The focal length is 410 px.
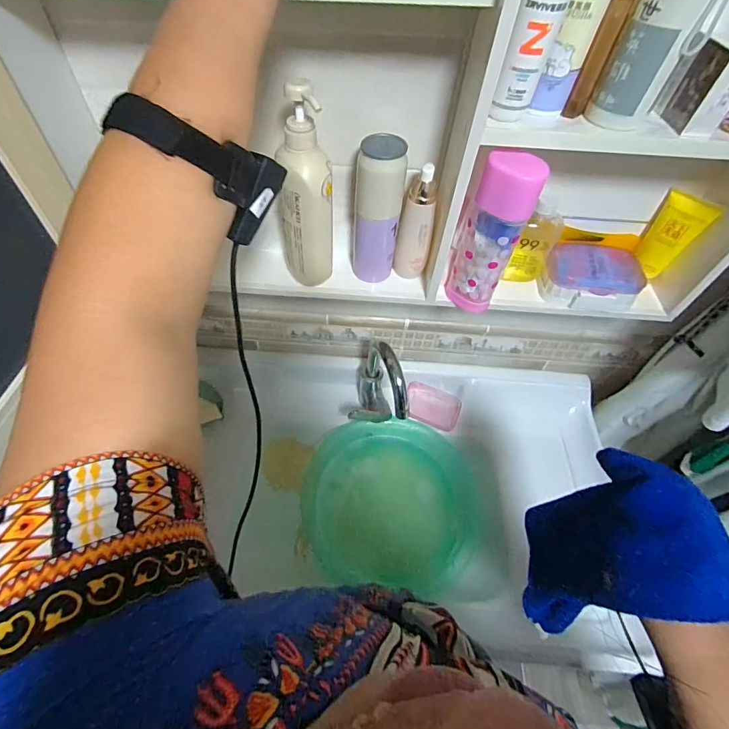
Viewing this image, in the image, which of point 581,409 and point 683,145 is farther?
point 581,409

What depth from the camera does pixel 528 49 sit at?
0.338 metres

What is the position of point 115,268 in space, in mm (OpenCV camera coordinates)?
(-136, -53, 211)

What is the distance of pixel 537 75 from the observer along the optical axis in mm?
361

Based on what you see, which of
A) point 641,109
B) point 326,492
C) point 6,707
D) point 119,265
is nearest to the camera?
point 6,707

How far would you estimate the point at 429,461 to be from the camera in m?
0.850

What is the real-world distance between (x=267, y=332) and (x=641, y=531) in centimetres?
65.4

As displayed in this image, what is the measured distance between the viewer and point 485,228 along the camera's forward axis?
18.60 inches

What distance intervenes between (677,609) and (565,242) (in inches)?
18.23

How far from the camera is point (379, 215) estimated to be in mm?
500

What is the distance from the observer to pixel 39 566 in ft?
0.531

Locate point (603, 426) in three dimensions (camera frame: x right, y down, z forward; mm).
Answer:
(519, 127, 950)

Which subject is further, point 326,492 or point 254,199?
point 326,492

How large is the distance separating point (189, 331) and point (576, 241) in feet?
1.909

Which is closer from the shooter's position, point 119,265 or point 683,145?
point 119,265

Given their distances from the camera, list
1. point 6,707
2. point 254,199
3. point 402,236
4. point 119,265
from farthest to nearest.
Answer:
point 402,236 > point 254,199 > point 119,265 > point 6,707

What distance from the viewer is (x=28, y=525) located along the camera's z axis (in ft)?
0.553

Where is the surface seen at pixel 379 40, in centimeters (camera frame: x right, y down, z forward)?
(1.5, -34.5, 40.4)

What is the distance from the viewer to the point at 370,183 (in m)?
0.470

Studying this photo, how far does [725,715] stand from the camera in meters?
0.319

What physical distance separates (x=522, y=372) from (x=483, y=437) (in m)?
0.166

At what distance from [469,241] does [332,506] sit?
547 mm

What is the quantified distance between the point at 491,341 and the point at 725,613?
1.825ft
